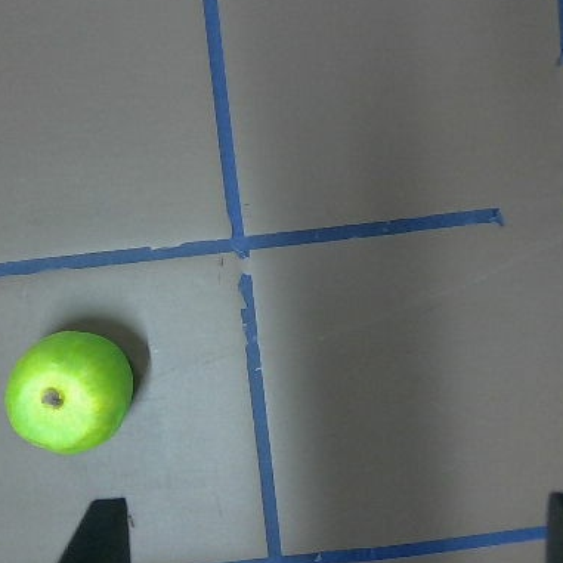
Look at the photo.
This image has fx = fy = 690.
Teleop check — nudging the hand 200 mm forward, would it still be short of the apple?
=> Yes
Which way to the apple from the tool tip, left or right? Tell me briefly.
=> To grasp the apple, the jaws have to slide left.
